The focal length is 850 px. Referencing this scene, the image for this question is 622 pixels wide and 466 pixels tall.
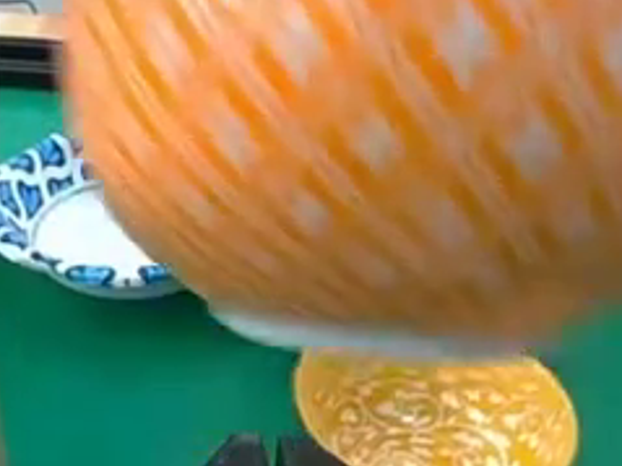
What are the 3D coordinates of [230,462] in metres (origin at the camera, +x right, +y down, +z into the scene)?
(-0.009, 0.026, 0.093)

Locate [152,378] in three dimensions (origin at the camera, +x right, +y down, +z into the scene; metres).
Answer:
(-0.085, 0.077, 0.438)

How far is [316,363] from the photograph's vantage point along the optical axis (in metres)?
0.393

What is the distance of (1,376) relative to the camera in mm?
426

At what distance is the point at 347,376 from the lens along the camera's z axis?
0.406 metres

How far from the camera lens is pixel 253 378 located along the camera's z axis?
0.447 m

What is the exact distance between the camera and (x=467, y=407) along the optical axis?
411 millimetres

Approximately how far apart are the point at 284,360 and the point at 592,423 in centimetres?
16.3

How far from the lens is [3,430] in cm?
39.5

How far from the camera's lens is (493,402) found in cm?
40.5

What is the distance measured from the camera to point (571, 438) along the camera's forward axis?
1.171 feet

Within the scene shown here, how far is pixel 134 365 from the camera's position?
1.463ft

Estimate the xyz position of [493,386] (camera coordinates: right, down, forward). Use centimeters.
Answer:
(8.5, 7.3, 40.8)
